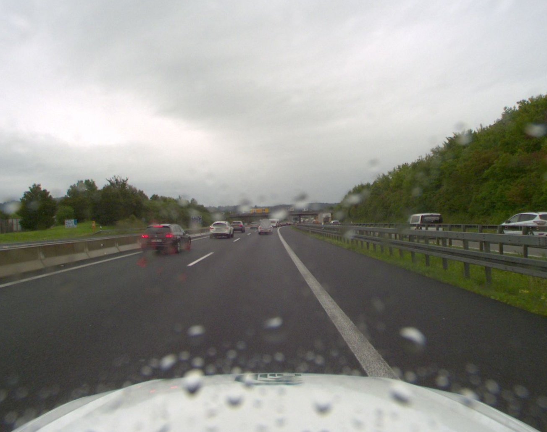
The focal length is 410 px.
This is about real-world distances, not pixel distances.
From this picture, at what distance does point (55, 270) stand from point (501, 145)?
45.4 metres

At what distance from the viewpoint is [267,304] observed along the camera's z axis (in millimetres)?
7435

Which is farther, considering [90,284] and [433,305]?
[90,284]

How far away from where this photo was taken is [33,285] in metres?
10.1

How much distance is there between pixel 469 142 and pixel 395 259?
1917 inches

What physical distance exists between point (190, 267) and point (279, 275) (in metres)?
3.86

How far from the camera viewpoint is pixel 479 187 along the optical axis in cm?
4352

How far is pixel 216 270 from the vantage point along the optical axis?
1284 cm

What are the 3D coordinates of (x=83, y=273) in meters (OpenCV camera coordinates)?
(-5.84, 1.76, 12.26)

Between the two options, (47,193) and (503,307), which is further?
(47,193)

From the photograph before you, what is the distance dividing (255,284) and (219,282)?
3.47 feet

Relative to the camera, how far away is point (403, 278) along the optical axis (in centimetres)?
1063

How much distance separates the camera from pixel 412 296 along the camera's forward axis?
319 inches

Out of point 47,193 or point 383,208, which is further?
point 383,208

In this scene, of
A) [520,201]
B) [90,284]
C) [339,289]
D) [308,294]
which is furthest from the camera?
[520,201]

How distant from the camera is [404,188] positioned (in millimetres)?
68742

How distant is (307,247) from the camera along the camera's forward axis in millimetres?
23037

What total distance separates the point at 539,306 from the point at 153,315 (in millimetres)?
6504

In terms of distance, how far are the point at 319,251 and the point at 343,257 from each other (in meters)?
3.79

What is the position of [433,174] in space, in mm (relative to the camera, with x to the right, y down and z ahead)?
(23678, -6010, 61542)

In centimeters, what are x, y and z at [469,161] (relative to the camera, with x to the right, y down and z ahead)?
(2123, -578, 4510)

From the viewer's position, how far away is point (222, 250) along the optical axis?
2141 centimetres

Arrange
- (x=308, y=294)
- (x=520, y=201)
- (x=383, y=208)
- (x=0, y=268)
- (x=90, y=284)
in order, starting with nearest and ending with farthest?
1. (x=308, y=294)
2. (x=90, y=284)
3. (x=0, y=268)
4. (x=520, y=201)
5. (x=383, y=208)
